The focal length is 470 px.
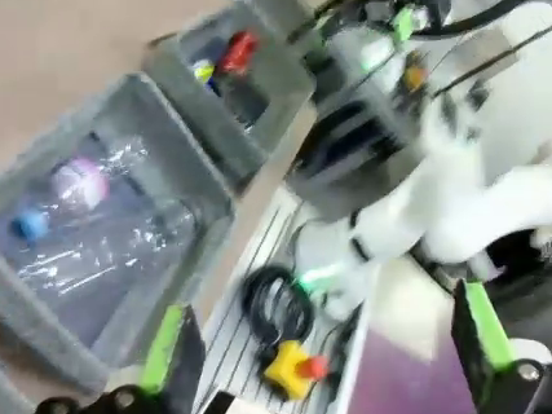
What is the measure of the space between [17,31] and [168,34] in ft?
0.907

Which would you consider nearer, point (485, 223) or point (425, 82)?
point (485, 223)

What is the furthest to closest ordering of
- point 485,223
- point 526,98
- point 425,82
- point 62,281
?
point 526,98
point 425,82
point 485,223
point 62,281

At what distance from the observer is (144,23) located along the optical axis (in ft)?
2.259

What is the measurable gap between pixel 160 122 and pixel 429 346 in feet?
2.748

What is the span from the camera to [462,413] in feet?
3.312

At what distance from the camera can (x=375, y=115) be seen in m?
2.241

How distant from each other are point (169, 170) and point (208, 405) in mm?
358

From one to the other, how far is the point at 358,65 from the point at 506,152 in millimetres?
2057

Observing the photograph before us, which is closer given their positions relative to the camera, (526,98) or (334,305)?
(334,305)

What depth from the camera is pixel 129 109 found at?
530mm

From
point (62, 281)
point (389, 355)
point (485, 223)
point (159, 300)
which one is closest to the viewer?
point (62, 281)

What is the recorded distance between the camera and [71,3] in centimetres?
58.5

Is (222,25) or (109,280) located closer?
(109,280)

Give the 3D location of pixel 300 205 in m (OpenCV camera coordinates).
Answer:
(0.055, -0.004, 1.065)

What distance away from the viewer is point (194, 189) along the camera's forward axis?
57.7 cm

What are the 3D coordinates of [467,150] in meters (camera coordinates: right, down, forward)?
(1.013, -0.293, 2.335)

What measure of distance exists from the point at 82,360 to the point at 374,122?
2.060 meters

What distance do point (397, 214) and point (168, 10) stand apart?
1.797ft

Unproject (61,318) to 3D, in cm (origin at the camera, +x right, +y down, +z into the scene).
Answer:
(-21.3, 11.2, 42.4)

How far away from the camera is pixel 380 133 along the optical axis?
2.045 metres

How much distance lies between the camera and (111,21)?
636 mm

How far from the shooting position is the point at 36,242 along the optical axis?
17.18 inches
